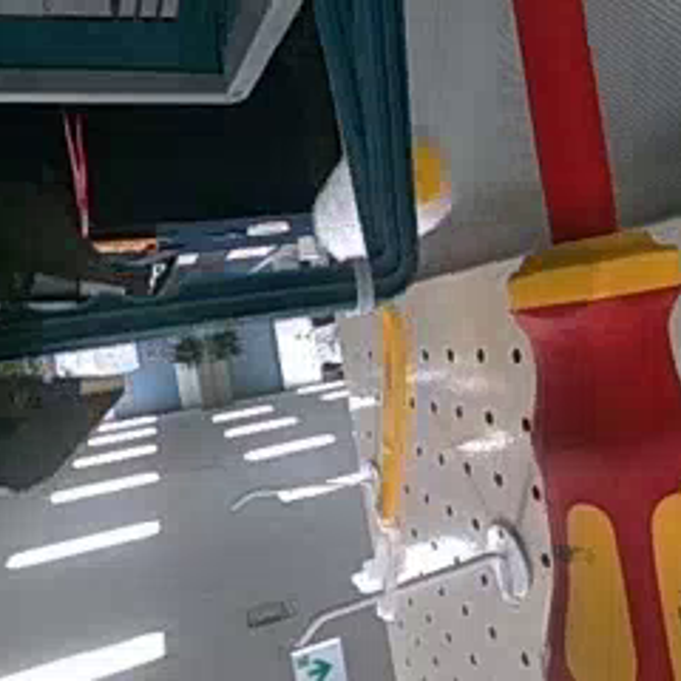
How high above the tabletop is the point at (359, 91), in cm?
It's 11.9 cm up.

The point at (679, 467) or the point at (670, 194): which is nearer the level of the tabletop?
It's the point at (670, 194).

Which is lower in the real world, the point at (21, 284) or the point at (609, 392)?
It's the point at (609, 392).

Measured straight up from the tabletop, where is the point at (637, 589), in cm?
Its height is 11.0 cm.

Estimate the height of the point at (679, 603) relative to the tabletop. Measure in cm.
Its height is 10.6 cm.

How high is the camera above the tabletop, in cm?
The camera is at 16.4 cm.

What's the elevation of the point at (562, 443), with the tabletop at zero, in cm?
Its height is 11.4 cm.

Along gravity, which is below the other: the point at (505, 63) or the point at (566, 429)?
It's the point at (505, 63).

